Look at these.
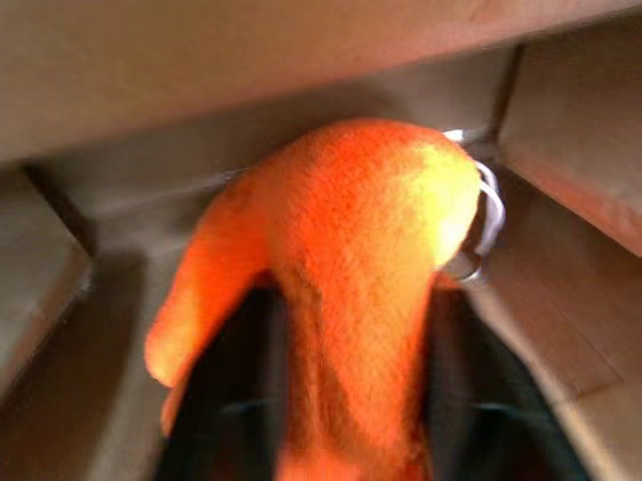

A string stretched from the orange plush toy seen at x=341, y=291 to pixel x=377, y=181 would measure 0.024 m.
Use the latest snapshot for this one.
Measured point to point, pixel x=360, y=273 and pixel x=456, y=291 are 0.021 m apart.
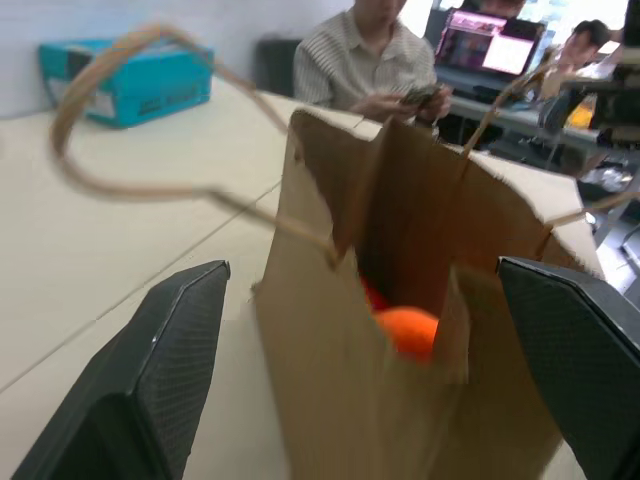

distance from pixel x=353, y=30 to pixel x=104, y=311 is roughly 1.089 m
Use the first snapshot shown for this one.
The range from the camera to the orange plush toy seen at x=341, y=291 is 0.075 m.
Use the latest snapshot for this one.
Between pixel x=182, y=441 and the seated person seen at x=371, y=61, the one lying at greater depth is the seated person seen at x=371, y=61.
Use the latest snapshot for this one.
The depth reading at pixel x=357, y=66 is 1.167 m.
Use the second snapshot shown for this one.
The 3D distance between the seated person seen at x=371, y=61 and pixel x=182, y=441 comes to 1.263 m.
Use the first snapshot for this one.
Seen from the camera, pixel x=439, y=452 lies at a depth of 0.069 m.
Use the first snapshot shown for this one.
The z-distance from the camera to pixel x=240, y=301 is 0.079 m.
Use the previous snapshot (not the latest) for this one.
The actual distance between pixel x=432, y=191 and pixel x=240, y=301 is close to 0.046 m.
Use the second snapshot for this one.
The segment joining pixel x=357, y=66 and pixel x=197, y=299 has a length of 1.223 m.
